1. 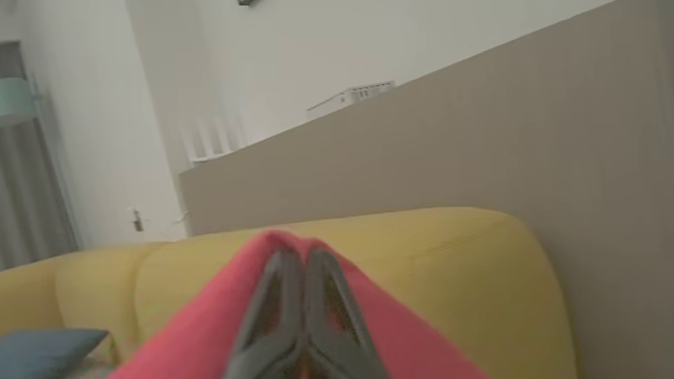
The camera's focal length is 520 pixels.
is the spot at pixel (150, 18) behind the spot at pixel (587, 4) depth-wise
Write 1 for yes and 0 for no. 1
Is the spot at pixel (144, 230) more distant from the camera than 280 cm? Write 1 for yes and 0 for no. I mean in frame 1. 0
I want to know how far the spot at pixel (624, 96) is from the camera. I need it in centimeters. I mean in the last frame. The spot at pixel (624, 96) appears at a camera distance of 67.9 cm.
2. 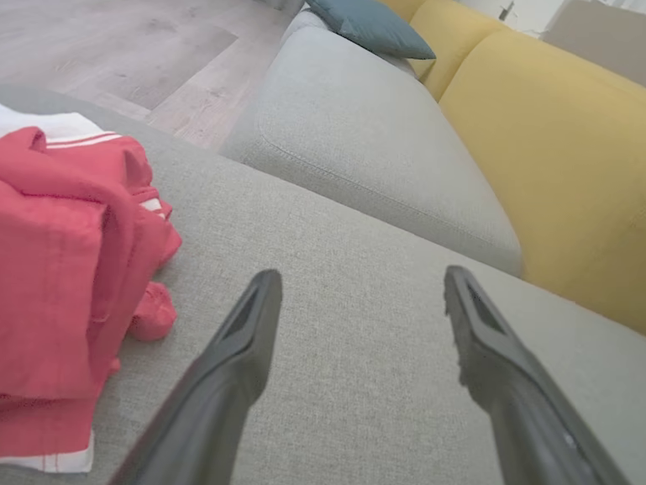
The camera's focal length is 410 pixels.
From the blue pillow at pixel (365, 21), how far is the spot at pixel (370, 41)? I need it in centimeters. As the crow flies, the blue pillow at pixel (365, 21) to the spot at pixel (370, 41) is 8.5 cm.
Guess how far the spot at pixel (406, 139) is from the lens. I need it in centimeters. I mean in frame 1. Relative to the camera, the spot at pixel (406, 139) sits at a depth of 96.3 cm.
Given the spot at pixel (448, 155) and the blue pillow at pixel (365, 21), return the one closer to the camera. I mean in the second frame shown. From the camera's viewpoint, the closer of the spot at pixel (448, 155) and the blue pillow at pixel (365, 21) is the spot at pixel (448, 155).
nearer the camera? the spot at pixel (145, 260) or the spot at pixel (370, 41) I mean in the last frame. In the comparison between the spot at pixel (145, 260) and the spot at pixel (370, 41), the closer to the camera is the spot at pixel (145, 260).
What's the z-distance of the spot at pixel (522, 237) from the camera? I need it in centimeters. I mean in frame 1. The spot at pixel (522, 237) appears at a camera distance of 72.5 cm.
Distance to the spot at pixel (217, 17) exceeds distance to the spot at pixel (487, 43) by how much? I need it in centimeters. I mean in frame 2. The extra depth of the spot at pixel (217, 17) over the spot at pixel (487, 43) is 95.3 cm.
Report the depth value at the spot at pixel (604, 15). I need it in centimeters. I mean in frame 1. The distance between the camera and the spot at pixel (604, 15) comes out to 67.7 cm.
